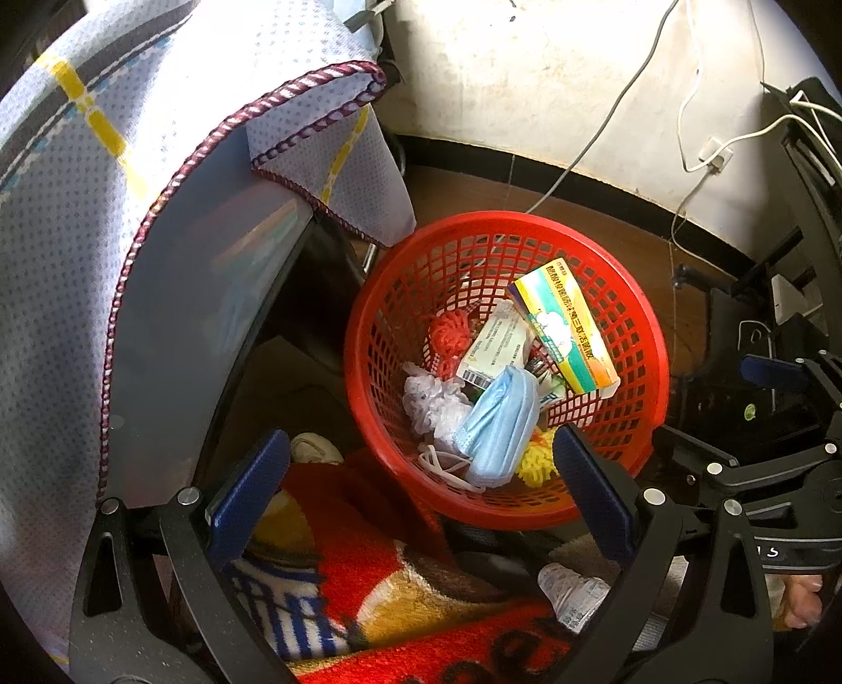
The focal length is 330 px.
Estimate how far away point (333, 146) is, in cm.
11.0
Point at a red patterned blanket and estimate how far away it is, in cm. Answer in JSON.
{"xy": [400, 595], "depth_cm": 15.8}
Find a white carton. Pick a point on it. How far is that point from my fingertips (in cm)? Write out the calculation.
Where the fingertips would meet: at (422, 421), depth ≈ 13.1 cm
White carton: at (492, 348), depth ≈ 23.1 cm
Ahead = object depth - fingertip depth = 23.1 - 13.1 = 10.0 cm
Right of the fingertips ≈ 5.1 cm
Down from the fingertips ≈ -2.7 cm
Distance = sqrt(ahead^2 + right^2 + down^2) = sqrt(10.0^2 + 5.1^2 + (-2.7)^2) = 11.5 cm
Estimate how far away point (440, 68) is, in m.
0.636
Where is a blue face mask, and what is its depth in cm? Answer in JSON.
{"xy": [498, 426], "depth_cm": 17.9}
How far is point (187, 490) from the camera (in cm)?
6.3
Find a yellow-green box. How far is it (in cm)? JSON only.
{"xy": [566, 327], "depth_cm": 23.0}
